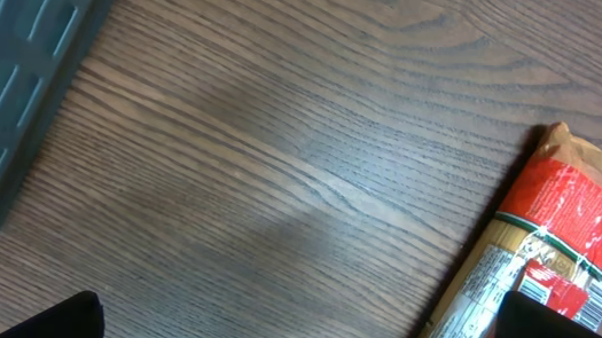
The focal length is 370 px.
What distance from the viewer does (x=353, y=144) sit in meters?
0.228

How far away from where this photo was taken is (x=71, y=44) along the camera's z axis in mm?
189

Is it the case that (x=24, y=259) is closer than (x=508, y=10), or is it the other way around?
(x=24, y=259)

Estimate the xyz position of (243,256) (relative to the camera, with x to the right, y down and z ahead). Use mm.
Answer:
(-34, 52, 220)

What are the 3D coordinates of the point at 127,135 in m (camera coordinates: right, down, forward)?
(-0.101, -0.019, 0.215)

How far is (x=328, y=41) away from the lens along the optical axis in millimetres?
228

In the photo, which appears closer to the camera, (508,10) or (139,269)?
(139,269)

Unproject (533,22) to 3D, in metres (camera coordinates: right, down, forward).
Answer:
(0.148, -0.093, 0.241)

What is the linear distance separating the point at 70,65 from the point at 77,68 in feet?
0.043

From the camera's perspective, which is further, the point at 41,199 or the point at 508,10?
the point at 508,10

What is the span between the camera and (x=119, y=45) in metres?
0.217

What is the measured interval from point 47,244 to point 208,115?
0.119 m

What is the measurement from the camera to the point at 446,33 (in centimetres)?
23.6

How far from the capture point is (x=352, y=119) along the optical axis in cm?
22.8

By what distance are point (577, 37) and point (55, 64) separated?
0.303m

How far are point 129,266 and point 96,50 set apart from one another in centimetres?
12.7

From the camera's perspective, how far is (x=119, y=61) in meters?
0.216

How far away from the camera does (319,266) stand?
224 mm

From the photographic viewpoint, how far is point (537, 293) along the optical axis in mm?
196

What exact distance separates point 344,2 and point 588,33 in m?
0.161

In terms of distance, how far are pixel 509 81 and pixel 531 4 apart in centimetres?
5.2
